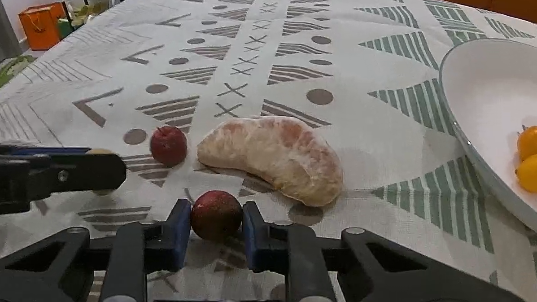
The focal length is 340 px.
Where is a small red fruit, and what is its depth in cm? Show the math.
Location: (168, 144)
Endpoints: (168, 126), (168, 166)
Size in pixels = 166 - 126 = 40 px
Physical size ≈ 2.5 cm
Distance from the camera = focal length · physical size / size in pixels = 340 · 2.5 / 40 = 21.2 cm
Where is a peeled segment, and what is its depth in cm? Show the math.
Location: (280, 150)
Endpoints: (264, 180), (289, 117)
Size in pixels = √((289 - 264)² + (180 - 117)²) = 68 px
Physical size ≈ 4.1 cm
Distance from the camera = focal length · physical size / size in pixels = 340 · 4.1 / 68 = 20.5 cm
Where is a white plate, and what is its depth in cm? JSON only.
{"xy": [499, 87], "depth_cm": 19.6}
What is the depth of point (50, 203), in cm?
19.9
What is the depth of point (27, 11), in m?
2.153
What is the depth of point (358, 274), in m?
0.071
